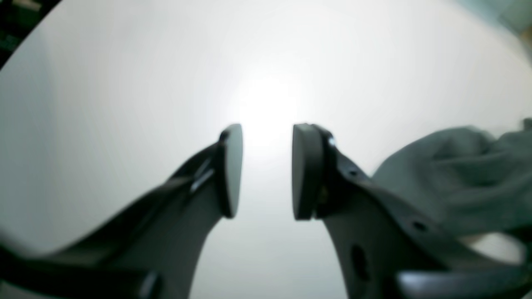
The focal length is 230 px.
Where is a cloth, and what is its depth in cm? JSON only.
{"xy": [459, 173], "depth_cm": 31.0}
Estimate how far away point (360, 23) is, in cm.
42.7
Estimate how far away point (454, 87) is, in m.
0.418
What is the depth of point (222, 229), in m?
0.223
